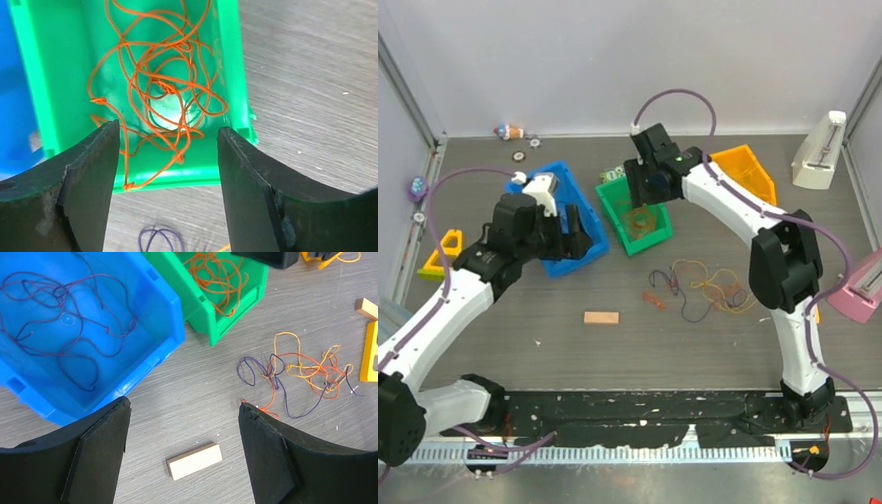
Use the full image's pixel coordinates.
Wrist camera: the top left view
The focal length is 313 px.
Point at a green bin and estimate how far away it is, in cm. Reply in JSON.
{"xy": [46, 28], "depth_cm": 18.3}
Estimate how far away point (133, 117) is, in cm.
25.5
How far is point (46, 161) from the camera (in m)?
0.09
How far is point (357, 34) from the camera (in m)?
0.23
